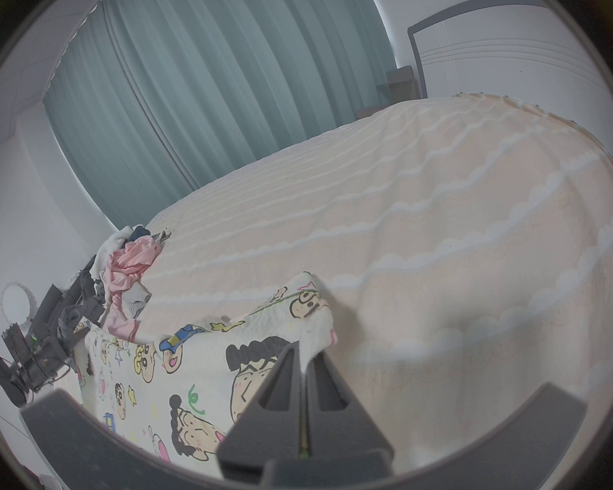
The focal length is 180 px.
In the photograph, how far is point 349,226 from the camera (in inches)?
8.87

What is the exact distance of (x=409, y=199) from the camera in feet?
0.657

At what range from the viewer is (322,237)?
0.754ft

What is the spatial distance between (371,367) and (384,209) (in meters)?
0.180

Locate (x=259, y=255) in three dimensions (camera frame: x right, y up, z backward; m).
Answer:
(-0.069, -0.016, -0.254)

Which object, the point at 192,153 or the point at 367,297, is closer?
the point at 367,297

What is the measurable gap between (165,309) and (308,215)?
0.974 ft

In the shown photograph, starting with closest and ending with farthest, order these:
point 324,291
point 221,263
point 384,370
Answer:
point 384,370 < point 324,291 < point 221,263

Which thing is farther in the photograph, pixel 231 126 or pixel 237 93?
pixel 231 126

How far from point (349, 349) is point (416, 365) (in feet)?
0.167

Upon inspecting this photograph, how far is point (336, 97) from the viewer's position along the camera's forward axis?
963 mm

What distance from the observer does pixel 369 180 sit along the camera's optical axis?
0.281 meters

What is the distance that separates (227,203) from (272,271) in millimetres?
403

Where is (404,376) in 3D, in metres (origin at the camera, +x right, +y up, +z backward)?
(0.066, -0.087, -0.092)

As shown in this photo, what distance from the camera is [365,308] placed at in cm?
13.9

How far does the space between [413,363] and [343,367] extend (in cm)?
5.0

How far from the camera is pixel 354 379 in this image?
0.103m

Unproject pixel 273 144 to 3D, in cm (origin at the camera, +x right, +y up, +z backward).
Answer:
(-22.9, 70.4, -113.2)

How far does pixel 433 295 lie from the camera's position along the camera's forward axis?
0.390ft

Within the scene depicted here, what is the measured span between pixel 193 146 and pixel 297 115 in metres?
0.814

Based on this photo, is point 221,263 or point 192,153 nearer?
point 221,263

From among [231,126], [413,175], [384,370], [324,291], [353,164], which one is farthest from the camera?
[231,126]

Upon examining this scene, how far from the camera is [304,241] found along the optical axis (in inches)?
9.40
